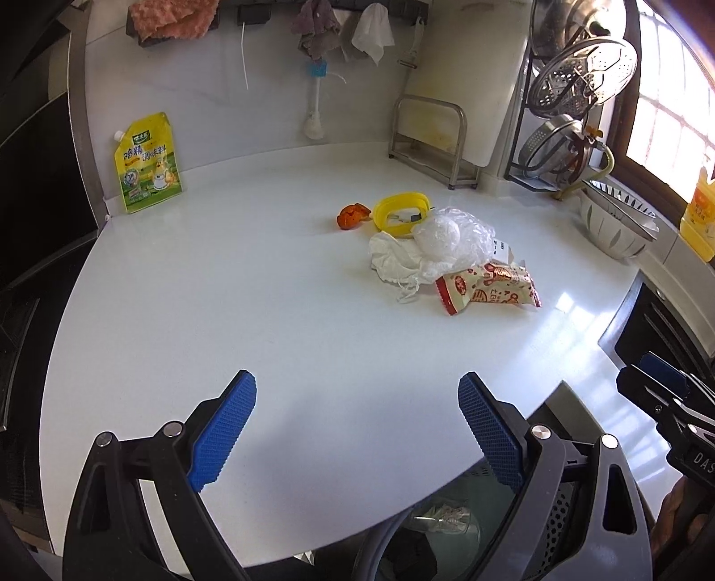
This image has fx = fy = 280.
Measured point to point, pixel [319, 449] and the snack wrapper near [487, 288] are 20 centimeters apart.
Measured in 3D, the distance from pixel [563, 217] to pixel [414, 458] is 63 centimeters.
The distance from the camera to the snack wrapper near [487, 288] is 24 centimeters.
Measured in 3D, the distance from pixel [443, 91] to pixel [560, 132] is 24 centimeters.
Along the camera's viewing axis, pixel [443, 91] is 41 centimeters out.
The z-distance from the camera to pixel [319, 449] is 15 centimeters.
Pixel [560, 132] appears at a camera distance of 32 centimeters.
